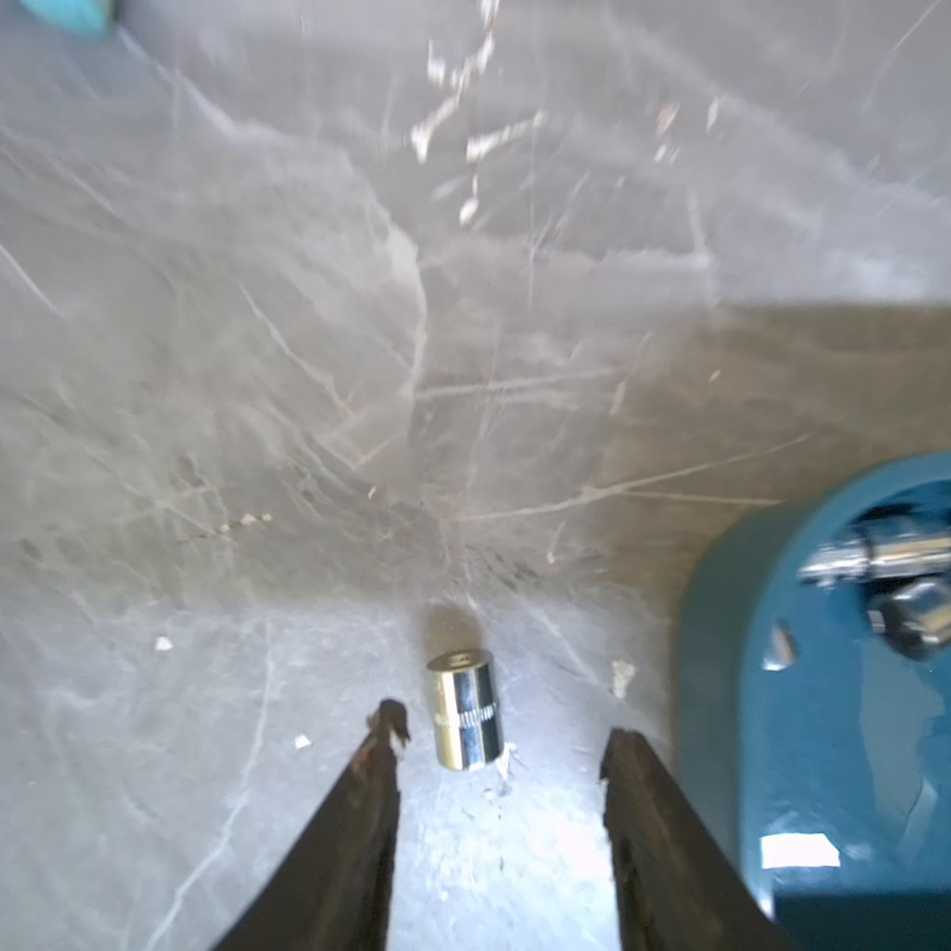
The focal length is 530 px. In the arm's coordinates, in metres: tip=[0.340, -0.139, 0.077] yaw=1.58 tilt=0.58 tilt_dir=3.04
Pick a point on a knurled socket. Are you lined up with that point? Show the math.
Knurled socket: pixel (468, 731)
Going straight down, the gripper lands at: (482, 677)
Error right in the image ≈ -0.004 m
Error up in the image ≈ -0.013 m
Image right, in the arm's axes = (cos(yaw), sin(yaw)) = (cos(1.58), sin(1.58)) = (-0.009, 1.000)
Image up, in the arm's axes = (-sin(yaw), cos(yaw)) = (-1.000, -0.009)
Move = error right × image right + error up × image up = -0.004 × (-0.009, 1.000) + (-0.013) × (-1.000, -0.009) = (0.013, -0.004) m
Goal = tip + move = (0.340, -0.139) + (0.013, -0.004) = (0.353, -0.143) m
Distance to move = √(0.013² + (-0.004)²) = 0.014 m
Lined up (within 0.02 m)? 0.014 < 0.02, so yes
